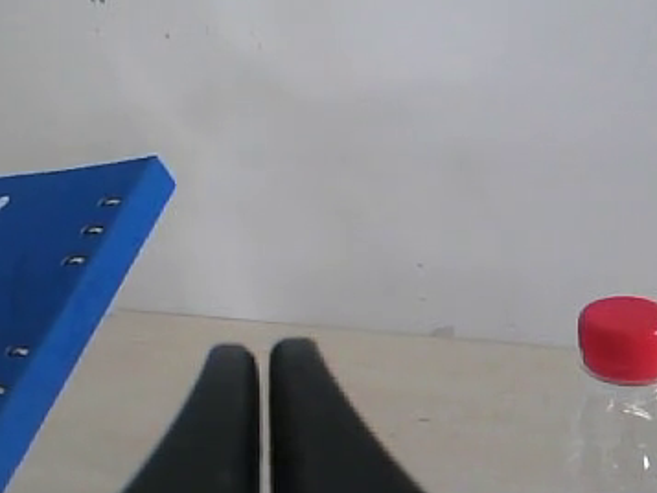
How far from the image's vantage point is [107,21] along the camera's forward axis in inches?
31.64

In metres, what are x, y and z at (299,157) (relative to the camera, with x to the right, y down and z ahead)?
(-0.026, -0.078, 0.794)

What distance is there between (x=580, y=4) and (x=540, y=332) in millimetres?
276

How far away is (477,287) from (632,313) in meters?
0.447

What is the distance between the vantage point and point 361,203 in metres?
0.791

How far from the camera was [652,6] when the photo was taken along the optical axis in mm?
637

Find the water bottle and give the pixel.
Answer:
(635, 477)

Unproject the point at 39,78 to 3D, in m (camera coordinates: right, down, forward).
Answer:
(-0.282, -0.164, 0.859)

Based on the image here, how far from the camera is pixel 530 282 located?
76.6 centimetres

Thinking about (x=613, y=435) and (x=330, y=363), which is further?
(x=330, y=363)

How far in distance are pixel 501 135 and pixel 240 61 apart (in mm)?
230

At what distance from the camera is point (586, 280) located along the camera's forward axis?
0.746 meters

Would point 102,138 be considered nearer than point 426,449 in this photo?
No

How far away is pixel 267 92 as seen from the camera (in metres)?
0.777

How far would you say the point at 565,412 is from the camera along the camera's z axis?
69.4cm

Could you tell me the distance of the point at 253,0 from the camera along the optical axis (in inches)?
29.31

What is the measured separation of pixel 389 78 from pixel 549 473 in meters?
0.316

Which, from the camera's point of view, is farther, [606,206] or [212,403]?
[606,206]
